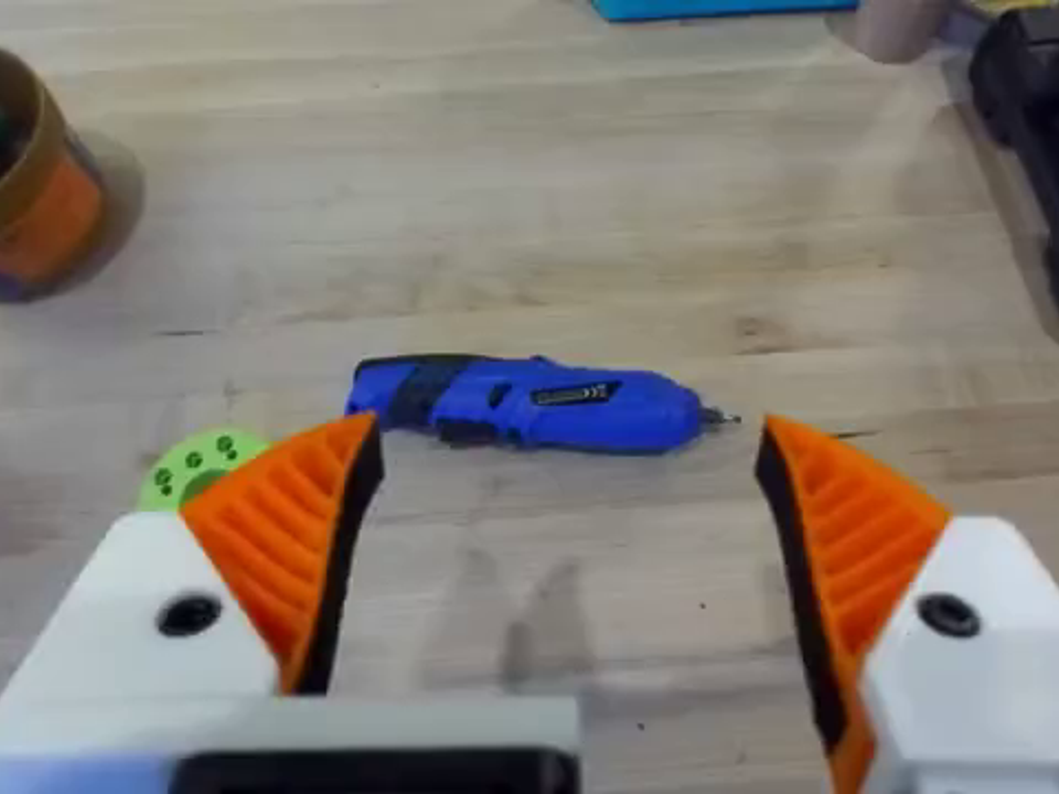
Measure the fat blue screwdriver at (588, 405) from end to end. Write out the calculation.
True span ≈ 22.2 cm
Edges: (352, 393), (724, 413)
Span in the image = √((724 − 352)² + (413 − 393)²) = 373 px
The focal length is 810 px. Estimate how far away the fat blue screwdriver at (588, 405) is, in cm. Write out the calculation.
Depth = focal length × true span / span in the image = 810 × 22.2 / 373 = 48.2 cm
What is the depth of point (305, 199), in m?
0.563
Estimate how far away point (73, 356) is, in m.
0.522
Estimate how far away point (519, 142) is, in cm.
57.8
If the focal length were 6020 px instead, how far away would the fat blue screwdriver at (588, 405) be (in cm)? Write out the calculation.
Depth = focal length × true span / span in the image = 6020 × 22.2 / 373 = 358.3 cm
